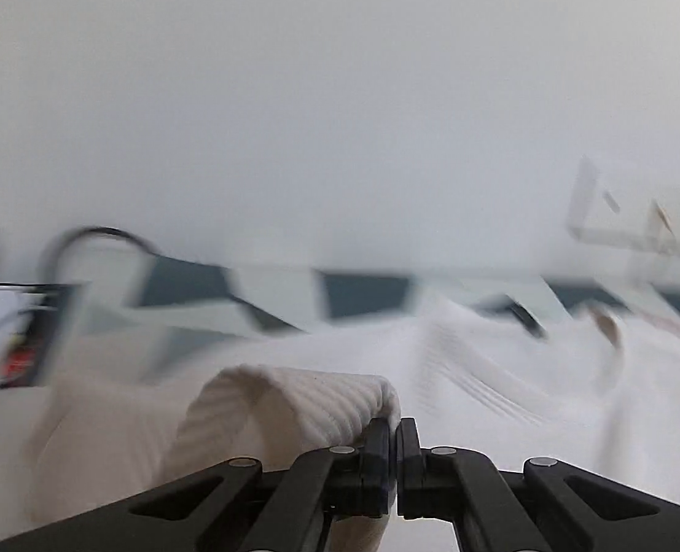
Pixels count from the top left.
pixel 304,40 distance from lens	381 millimeters
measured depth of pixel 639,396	321 millimeters
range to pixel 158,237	456 millimeters
